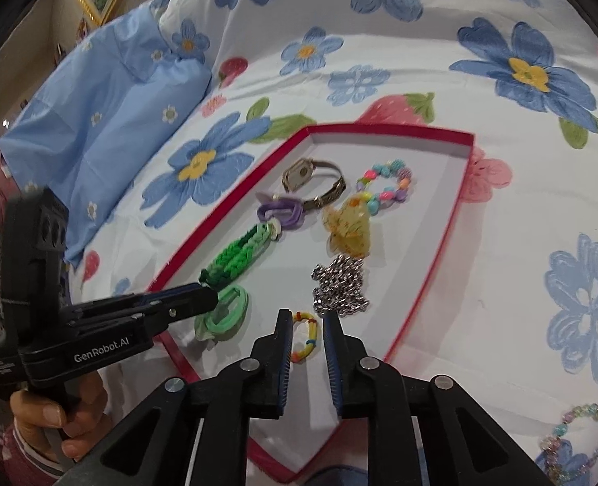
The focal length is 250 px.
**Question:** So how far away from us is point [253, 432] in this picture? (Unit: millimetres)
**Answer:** 118 millimeters

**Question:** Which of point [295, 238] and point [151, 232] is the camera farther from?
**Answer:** point [151, 232]

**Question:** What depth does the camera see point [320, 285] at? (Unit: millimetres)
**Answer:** 168 millimeters

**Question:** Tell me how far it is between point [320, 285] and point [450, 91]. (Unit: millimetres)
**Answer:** 300 millimeters

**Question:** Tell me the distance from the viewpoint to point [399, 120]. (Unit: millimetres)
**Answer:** 257 millimeters

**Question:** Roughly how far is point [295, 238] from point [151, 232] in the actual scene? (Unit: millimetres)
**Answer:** 244 millimeters

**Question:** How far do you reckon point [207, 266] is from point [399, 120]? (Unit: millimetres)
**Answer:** 272 millimeters

